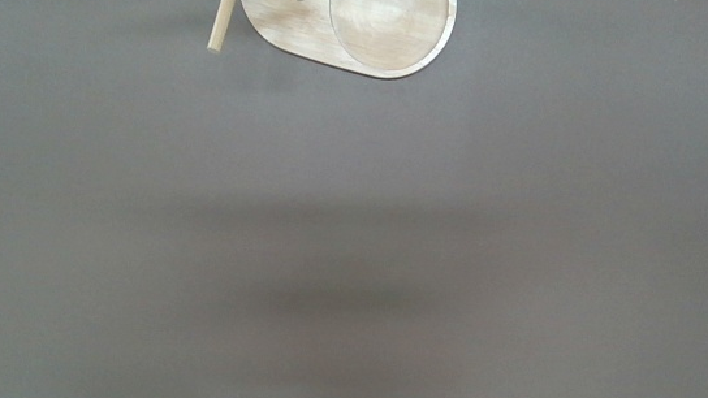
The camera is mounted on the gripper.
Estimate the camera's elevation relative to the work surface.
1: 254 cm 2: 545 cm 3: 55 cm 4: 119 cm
3
